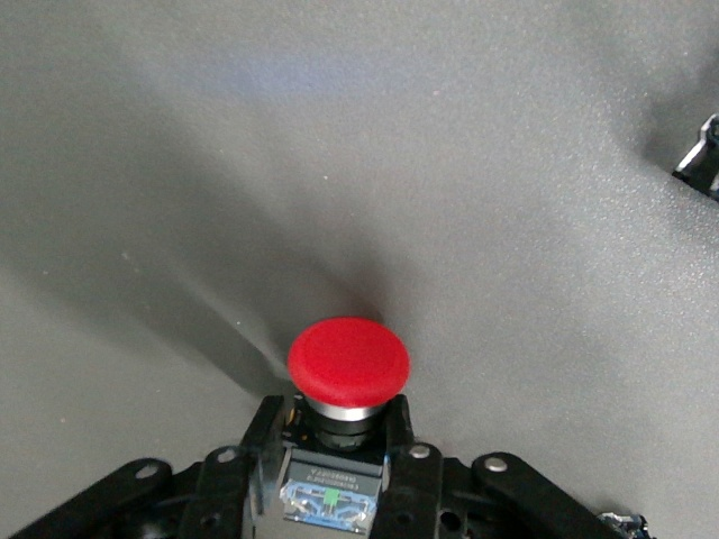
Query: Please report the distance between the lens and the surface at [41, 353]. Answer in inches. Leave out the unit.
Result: 7.0
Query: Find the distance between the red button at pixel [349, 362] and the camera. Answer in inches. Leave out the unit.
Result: 5.4
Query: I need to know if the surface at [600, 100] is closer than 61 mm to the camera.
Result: No
